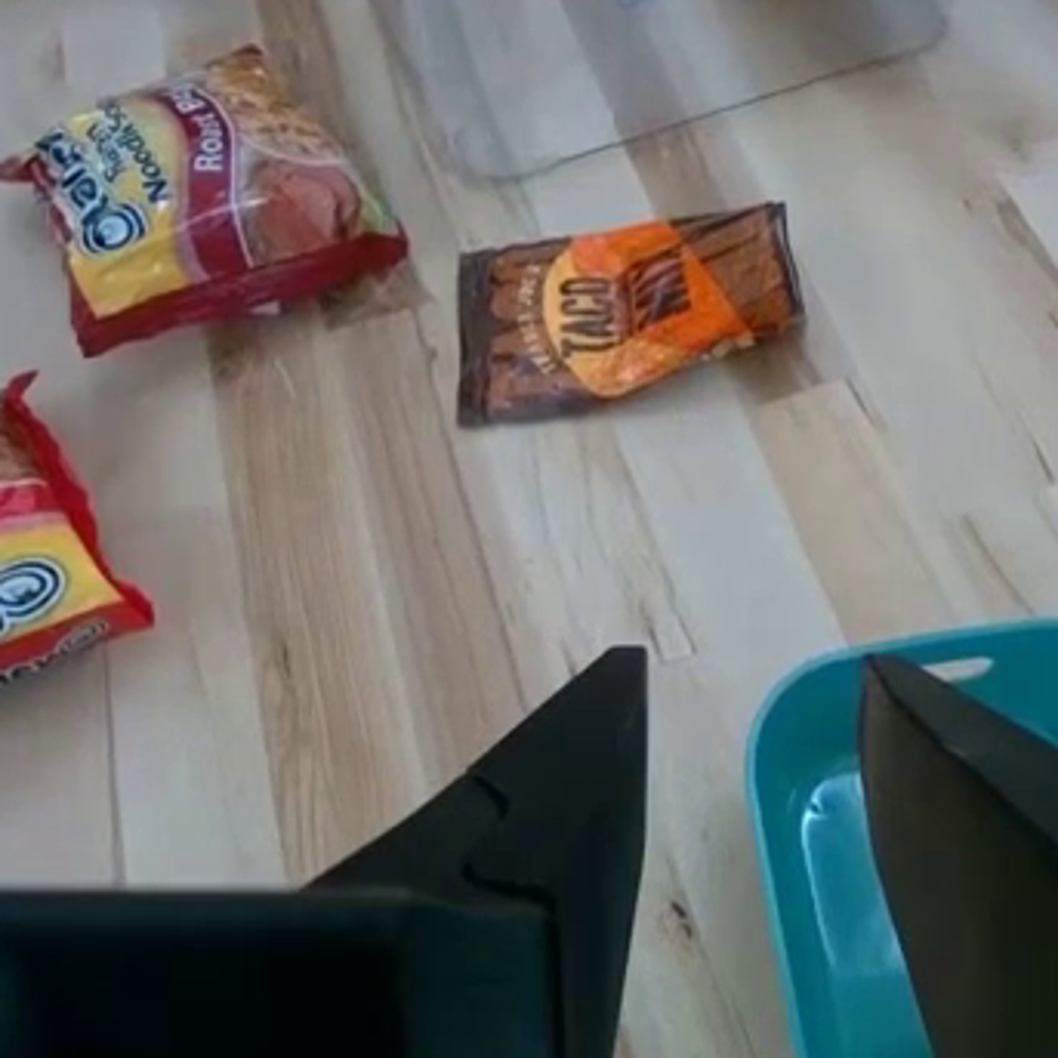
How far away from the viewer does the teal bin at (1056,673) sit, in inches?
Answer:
10 in
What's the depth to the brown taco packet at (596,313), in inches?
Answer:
14 in
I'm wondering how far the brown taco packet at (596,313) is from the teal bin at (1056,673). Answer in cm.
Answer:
20 cm
